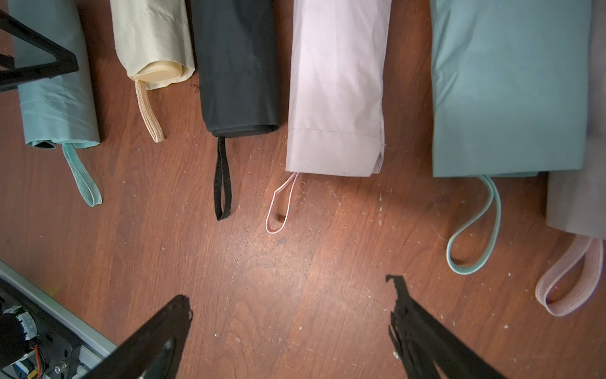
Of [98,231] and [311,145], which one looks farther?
[98,231]

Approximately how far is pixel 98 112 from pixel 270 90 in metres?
0.229

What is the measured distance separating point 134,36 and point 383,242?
0.265 meters

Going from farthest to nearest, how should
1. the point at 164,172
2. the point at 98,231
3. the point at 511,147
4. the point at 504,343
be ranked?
the point at 98,231 → the point at 164,172 → the point at 504,343 → the point at 511,147

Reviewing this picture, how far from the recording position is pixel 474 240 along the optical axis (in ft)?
0.498

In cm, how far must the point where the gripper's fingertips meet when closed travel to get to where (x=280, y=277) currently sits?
10.8

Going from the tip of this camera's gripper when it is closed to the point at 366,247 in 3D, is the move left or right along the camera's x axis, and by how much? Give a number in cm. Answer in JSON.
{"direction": "right", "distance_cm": 5.7}

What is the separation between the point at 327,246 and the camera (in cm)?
18.3

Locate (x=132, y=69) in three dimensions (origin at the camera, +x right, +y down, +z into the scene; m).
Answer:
(-0.146, -0.099, 0.190)

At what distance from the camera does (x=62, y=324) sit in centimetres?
29.2

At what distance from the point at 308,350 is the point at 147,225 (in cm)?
21.0

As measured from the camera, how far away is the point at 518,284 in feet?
0.481

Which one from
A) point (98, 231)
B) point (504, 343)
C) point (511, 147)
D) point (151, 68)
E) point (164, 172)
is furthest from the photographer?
point (98, 231)

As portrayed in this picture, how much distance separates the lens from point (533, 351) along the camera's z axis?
0.147 meters

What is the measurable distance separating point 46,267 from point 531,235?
0.537 metres

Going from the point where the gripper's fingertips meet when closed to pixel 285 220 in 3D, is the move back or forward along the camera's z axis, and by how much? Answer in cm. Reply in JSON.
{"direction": "forward", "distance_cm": 8.0}

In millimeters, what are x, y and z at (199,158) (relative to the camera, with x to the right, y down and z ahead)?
(-96, -28, 214)

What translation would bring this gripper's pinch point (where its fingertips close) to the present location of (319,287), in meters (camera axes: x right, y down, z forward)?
(0.020, 0.032, 0.092)

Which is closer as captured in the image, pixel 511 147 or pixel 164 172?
pixel 511 147

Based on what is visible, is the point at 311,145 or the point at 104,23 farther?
the point at 104,23

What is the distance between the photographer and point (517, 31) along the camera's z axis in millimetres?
112

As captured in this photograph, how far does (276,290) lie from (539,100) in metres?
0.218

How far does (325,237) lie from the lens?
0.183 metres

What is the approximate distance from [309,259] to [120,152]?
241 millimetres

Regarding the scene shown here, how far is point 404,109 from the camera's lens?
0.519ft

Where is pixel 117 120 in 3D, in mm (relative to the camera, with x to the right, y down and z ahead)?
(-202, -71, 240)

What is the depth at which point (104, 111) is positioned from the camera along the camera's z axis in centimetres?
24.4
